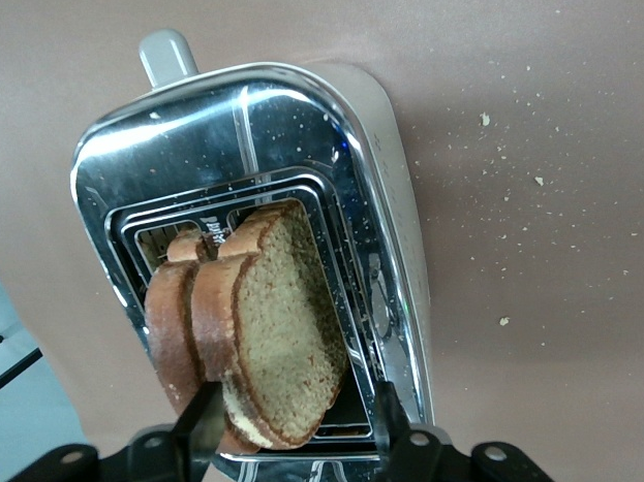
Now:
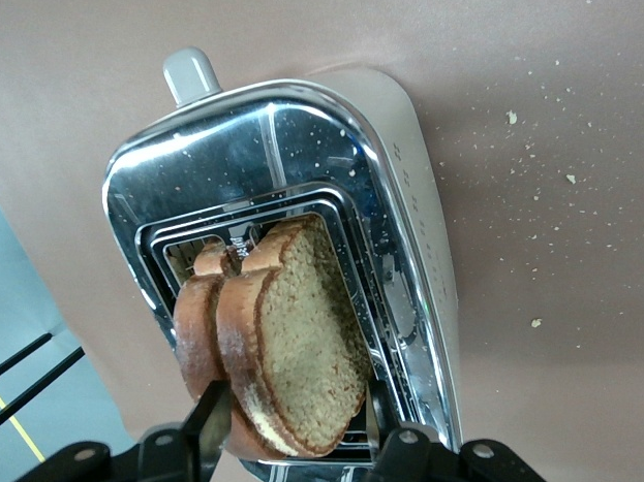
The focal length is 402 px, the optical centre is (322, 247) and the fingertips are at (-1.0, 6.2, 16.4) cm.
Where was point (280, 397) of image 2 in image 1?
[256, 385]
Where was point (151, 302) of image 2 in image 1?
[119, 293]
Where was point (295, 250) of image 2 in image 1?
[273, 237]
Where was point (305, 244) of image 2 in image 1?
[283, 231]
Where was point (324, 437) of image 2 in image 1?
[298, 428]
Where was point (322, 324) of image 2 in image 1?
[298, 314]
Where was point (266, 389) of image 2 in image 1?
[242, 376]
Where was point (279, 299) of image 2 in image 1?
[257, 285]
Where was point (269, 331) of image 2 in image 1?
[246, 317]
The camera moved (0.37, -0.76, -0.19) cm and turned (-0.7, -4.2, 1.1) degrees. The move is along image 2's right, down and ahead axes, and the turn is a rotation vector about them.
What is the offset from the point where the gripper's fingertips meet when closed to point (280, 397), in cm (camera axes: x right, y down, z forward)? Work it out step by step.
Same point in image 1: (256, 385)
Lens distortion: small
Without the rotation = (256, 385) rotated by (0.7, 4.2, -1.1) degrees = (289, 379)
Parallax in y = 379 - 397 = -18 px
Pixels from centre = 379 - 247 = 132 px
Depth = (focal length · move down - pixels from centre · move ahead) / parallax = (402 · (-0.76) - 132 · (-0.19)) / (-18) = (-305.52 - (-25.08)) / (-18) = -280.44 / (-18) = 15.6 cm
Right of the camera = (x - centre x) · depth / focal length = (280 - 322) · 15.6 / 402 = -1.6 cm
Down from the camera = (y - centre y) · depth / focal length = (397 - 247) · 15.6 / 402 = 5.8 cm
Offset = (right, down, depth) - fingertips = (-1.6, 5.8, 15.6) - (-1.0, 6.2, 16.4) = (-0.6, -0.4, -0.8) cm
Would closing now pinch that exact spot? yes
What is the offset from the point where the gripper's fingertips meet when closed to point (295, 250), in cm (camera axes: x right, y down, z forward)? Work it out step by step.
Same point in image 1: (273, 237)
Lens distortion: small
Without the rotation = (273, 237) rotated by (0.7, 4.2, -1.1) degrees = (302, 233)
Parallax in y = 233 - 250 = -17 px
Pixels from centre = 233 - 247 = -14 px
Depth = (focal length · move down - pixels from centre · move ahead) / parallax = (402 · (-0.76) - (-14) · (-0.19)) / (-17) = (-305.52 - 2.66) / (-17) = -308.18 / (-17) = 18.1 cm
Right of the camera = (x - centre x) · depth / focal length = (295 - 322) · 18.1 / 402 = -1.2 cm
Down from the camera = (y - centre y) · depth / focal length = (250 - 247) · 18.1 / 402 = 0.1 cm
Offset = (right, down, depth) - fingertips = (-1.2, 0.1, 18.1) - (-1.0, 6.2, 16.4) = (-0.2, -6.1, 1.7) cm
Would closing now pinch that exact spot? no
